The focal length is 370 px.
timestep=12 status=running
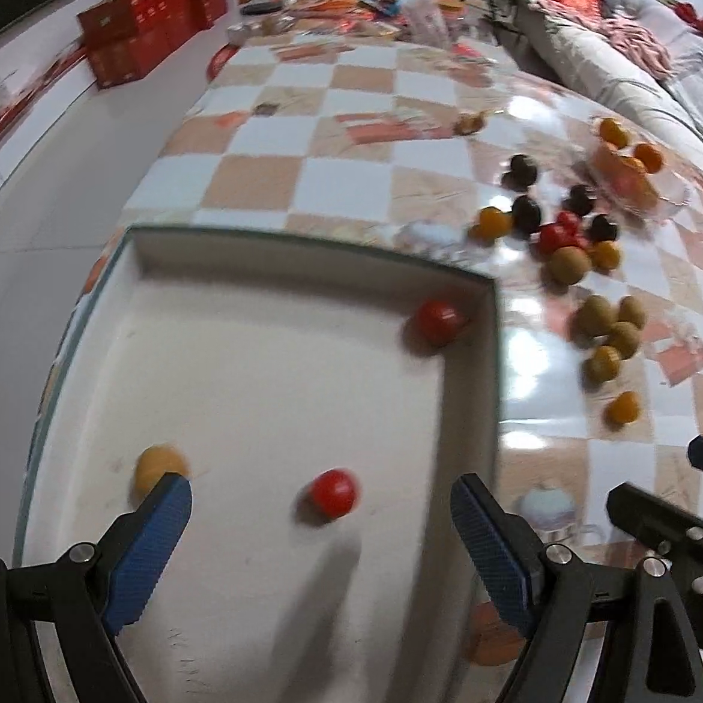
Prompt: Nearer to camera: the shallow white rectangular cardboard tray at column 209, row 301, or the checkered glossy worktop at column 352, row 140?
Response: The shallow white rectangular cardboard tray

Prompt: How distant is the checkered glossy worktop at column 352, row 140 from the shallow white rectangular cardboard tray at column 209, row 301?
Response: 18.1 cm

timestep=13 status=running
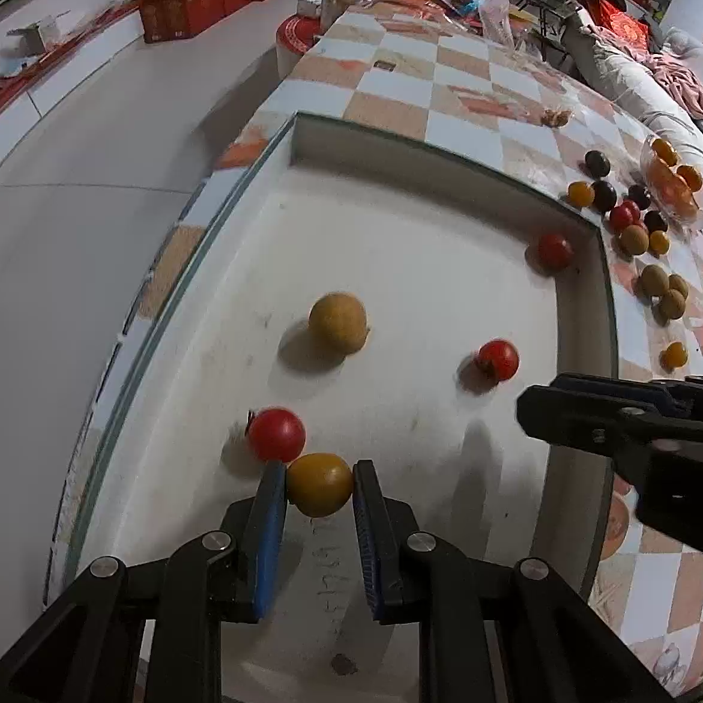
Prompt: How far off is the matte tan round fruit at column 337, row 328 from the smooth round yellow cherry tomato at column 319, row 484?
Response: 6.6 cm

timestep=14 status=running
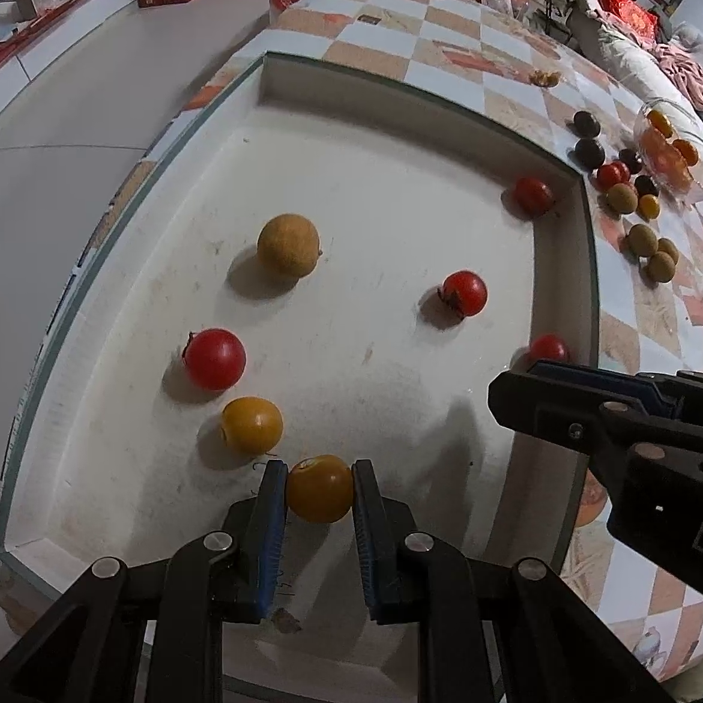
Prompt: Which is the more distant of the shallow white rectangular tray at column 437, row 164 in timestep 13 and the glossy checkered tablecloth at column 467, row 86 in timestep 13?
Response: The glossy checkered tablecloth

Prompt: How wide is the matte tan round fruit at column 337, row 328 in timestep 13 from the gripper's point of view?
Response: 2.6 cm

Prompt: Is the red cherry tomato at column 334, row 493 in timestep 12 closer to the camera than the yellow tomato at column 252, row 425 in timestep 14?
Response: No

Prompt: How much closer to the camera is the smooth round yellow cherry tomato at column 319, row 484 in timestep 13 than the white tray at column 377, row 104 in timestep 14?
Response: 6.7 cm

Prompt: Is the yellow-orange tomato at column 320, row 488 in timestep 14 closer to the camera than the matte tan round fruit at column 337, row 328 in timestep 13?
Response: Yes

